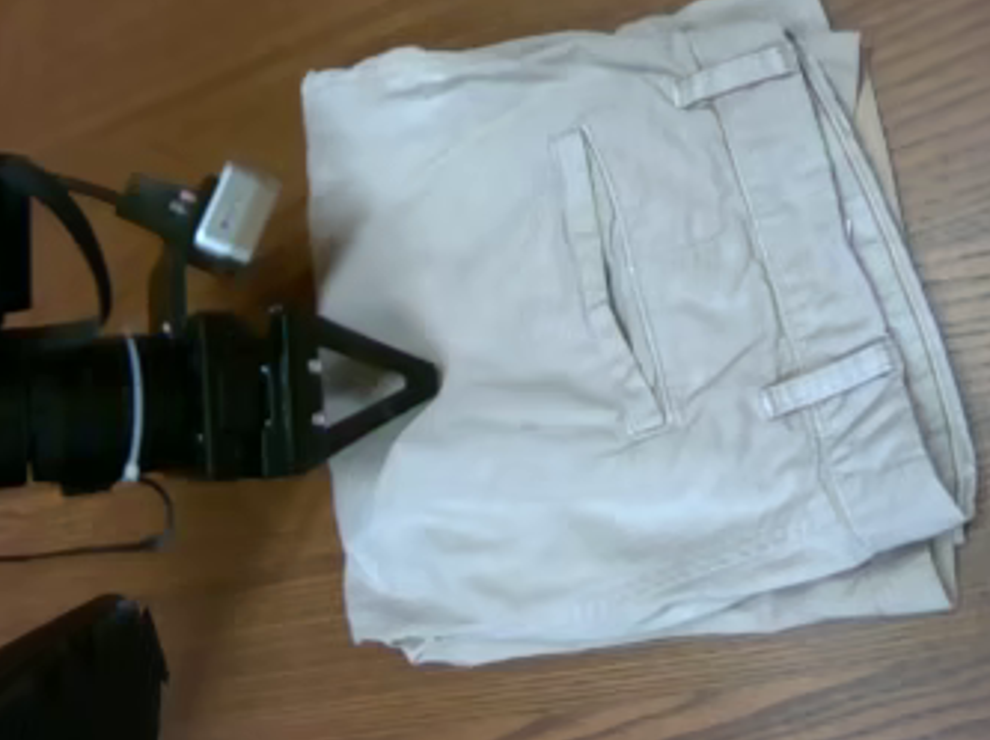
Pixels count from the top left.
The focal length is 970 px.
* **the cloth at (679, 468) lateral displacement:** 0.027 meters right.
